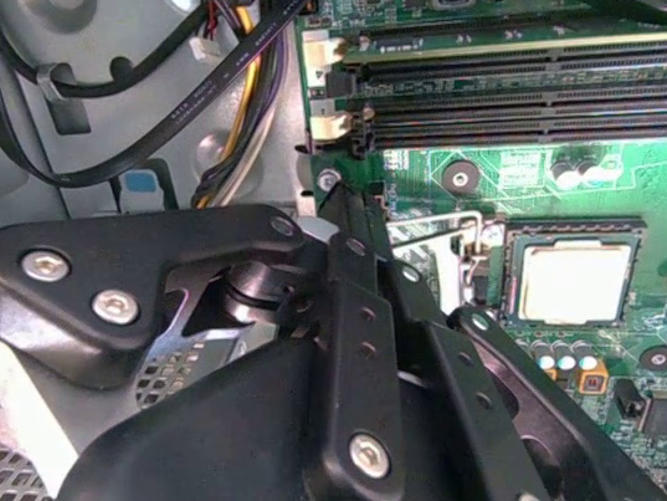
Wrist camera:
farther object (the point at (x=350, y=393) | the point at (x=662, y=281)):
point at (x=662, y=281)
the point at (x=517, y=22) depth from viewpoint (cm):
13
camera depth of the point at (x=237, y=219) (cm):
11
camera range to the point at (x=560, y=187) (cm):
16
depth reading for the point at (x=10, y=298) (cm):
6
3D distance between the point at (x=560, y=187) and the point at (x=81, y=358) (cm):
15
